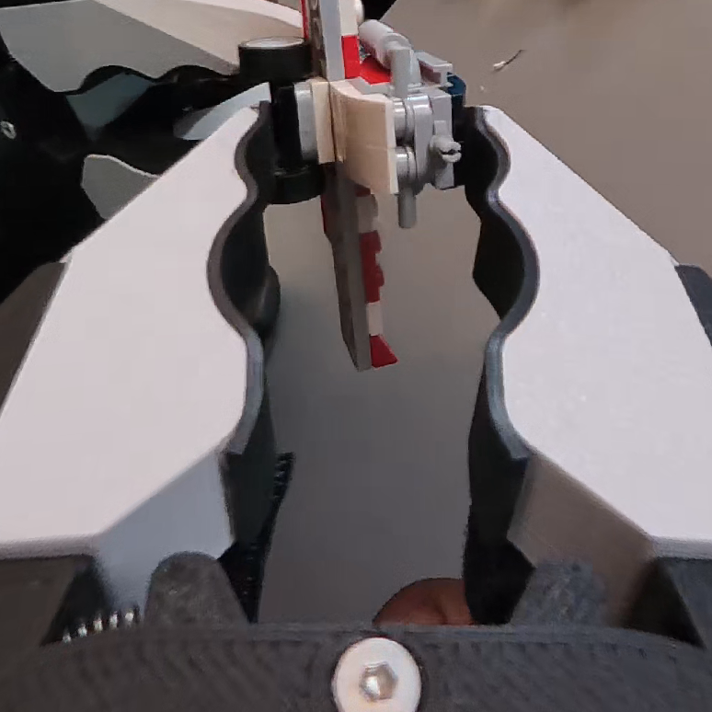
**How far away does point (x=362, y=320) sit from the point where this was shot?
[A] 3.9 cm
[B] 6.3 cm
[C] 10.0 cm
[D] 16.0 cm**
D

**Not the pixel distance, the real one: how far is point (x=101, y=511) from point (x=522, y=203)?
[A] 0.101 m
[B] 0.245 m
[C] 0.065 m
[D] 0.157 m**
C

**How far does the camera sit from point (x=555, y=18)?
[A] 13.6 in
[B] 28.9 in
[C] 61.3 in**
A

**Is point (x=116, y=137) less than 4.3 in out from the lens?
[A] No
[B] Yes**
A

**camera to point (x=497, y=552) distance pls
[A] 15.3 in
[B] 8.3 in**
B

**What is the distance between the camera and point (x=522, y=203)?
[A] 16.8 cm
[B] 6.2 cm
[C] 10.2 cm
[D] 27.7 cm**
C

